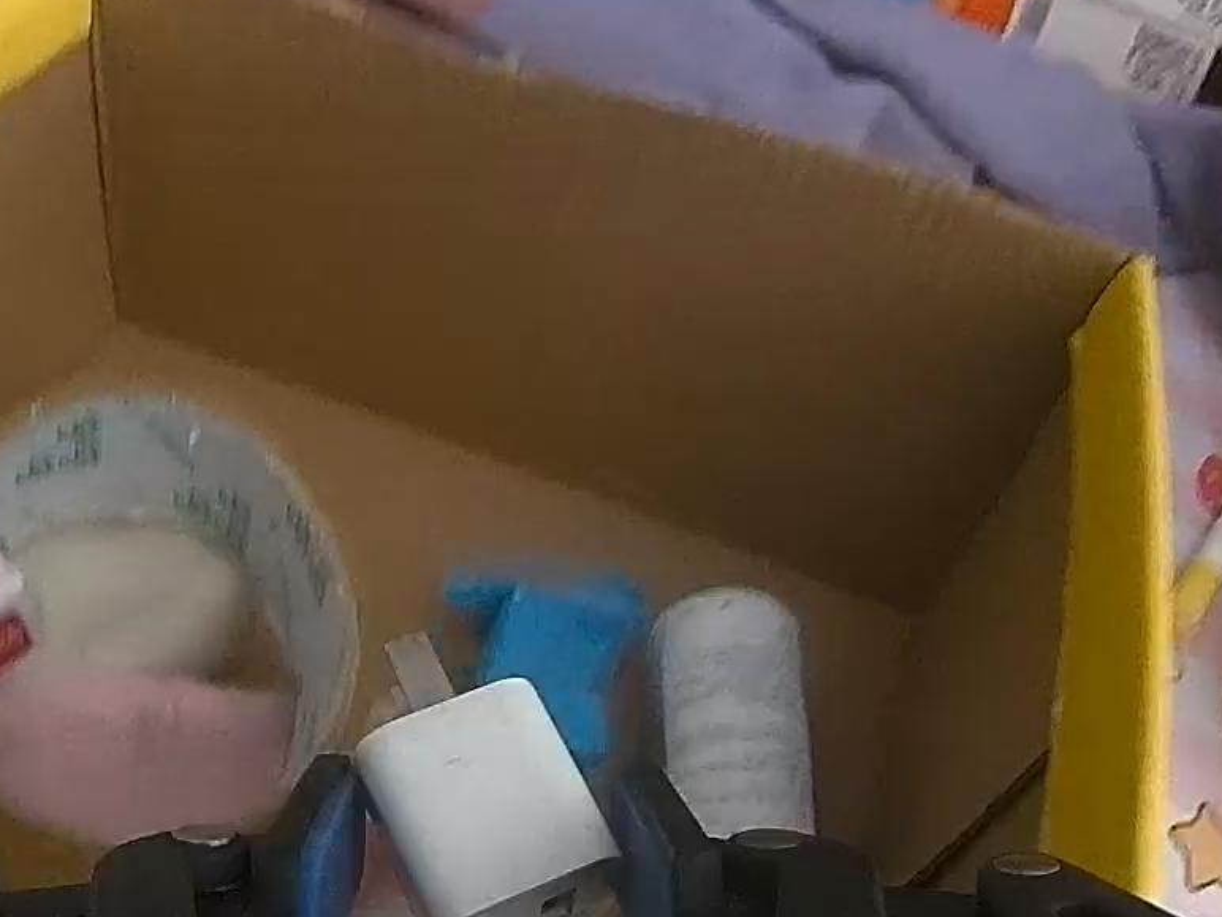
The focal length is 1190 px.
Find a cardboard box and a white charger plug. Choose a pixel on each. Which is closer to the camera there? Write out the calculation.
Cardboard box: pixel (600, 276), depth ~ 24.5 cm
White charger plug: pixel (489, 814), depth ~ 12.5 cm
Compare the depths: 12.5 < 24.5
Answer: white charger plug
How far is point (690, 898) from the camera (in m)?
0.096
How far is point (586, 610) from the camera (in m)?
0.249
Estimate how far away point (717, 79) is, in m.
0.401
